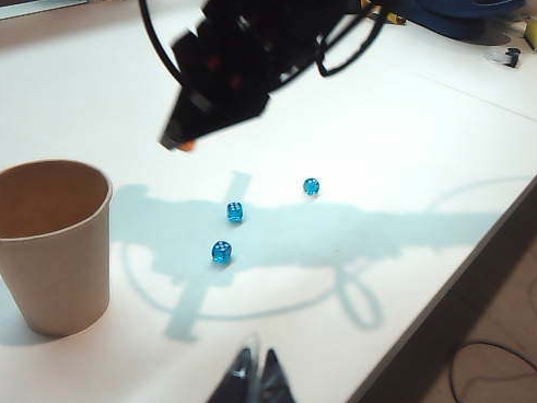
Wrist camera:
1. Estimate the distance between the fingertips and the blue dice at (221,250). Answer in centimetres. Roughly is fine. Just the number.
29
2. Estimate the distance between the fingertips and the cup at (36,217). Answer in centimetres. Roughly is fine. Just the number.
27
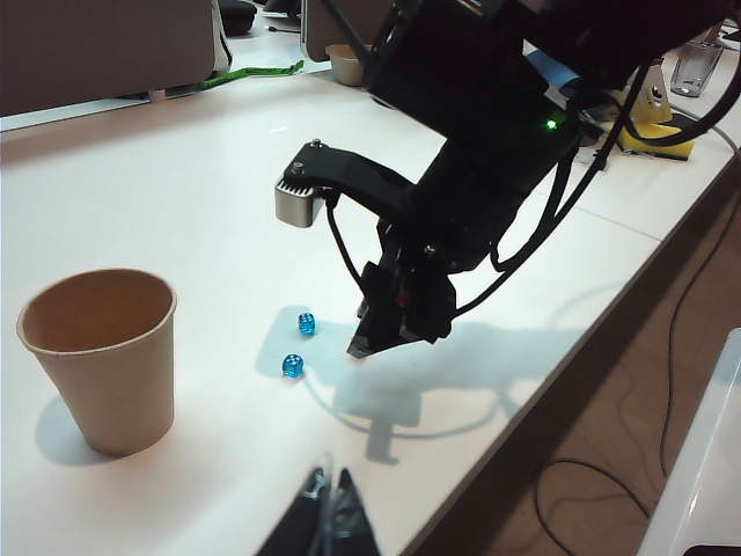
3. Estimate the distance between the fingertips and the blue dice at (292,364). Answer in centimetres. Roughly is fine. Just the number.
29
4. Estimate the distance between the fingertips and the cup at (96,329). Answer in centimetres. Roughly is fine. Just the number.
27
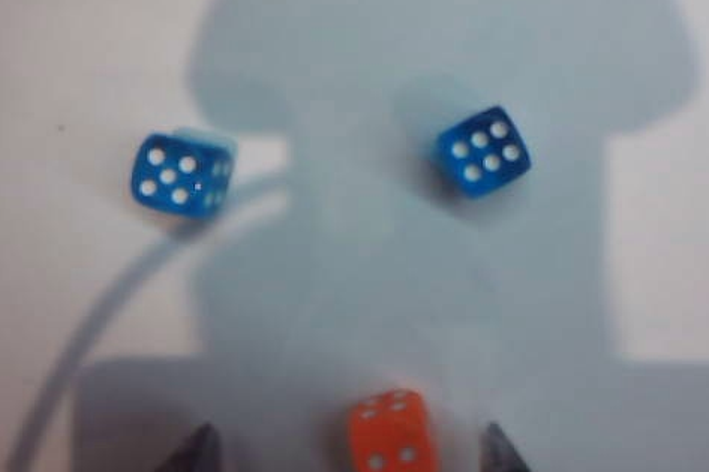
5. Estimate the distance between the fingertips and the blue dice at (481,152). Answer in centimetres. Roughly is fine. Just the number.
4
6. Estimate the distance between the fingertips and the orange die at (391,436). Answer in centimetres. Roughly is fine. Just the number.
1
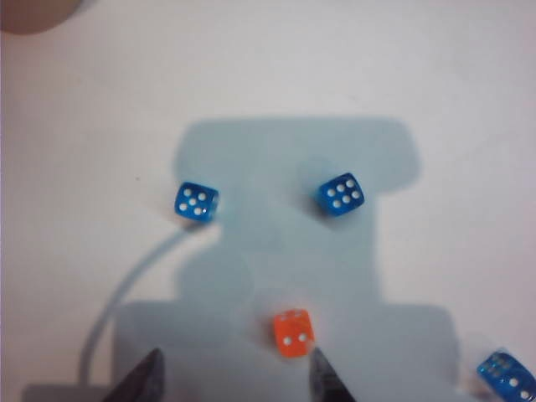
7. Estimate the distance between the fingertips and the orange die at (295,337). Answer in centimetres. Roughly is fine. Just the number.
3
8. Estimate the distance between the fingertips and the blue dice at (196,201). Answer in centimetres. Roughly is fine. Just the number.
5
